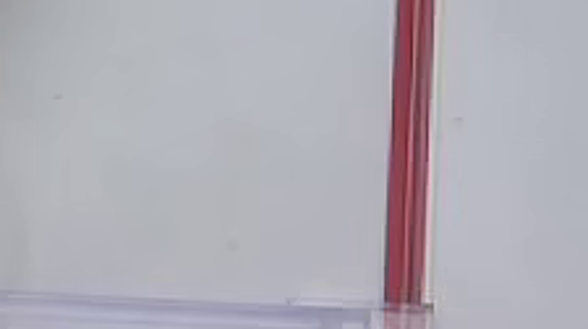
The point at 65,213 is 0.000m above the table.
